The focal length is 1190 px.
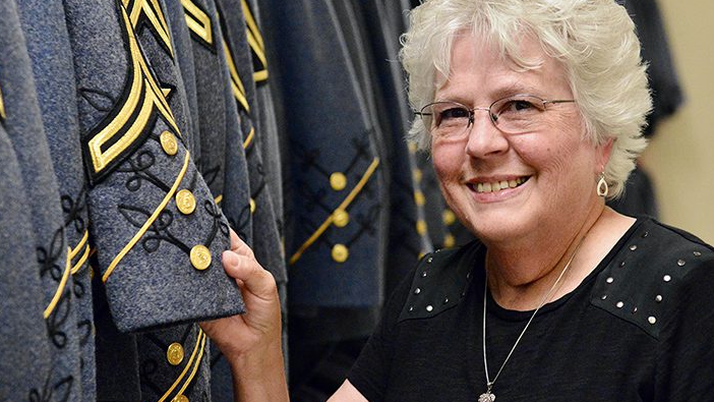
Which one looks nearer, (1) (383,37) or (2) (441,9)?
(2) (441,9)

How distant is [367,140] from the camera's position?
1.88 meters

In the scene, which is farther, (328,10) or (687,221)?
(687,221)

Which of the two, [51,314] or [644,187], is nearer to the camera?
[51,314]

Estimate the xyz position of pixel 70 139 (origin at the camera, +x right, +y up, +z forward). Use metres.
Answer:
(-0.26, 0.05, 1.08)

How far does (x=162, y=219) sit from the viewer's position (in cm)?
109

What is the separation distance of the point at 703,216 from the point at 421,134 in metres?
4.05

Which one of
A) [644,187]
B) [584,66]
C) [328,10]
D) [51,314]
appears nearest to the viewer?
[51,314]

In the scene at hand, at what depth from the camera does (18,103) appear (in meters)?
0.99

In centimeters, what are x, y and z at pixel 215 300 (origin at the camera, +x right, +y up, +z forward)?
(-13, -9, 112)

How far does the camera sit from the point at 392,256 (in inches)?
85.2

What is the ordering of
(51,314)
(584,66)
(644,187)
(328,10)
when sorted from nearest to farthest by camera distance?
(51,314)
(584,66)
(328,10)
(644,187)

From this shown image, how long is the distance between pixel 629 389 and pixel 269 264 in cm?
50

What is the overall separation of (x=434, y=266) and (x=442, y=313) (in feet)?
0.38

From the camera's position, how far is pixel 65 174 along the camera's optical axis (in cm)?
107

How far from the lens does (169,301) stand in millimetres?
1075

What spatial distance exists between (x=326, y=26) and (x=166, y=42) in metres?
0.65

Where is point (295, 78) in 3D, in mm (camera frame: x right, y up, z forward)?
(-97, 192, 1884)

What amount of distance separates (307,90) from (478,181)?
18.1 inches

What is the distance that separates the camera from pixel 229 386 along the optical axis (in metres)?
1.57

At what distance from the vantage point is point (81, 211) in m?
1.08

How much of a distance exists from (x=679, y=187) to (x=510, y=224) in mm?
4142

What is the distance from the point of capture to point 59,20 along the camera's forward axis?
3.57ft
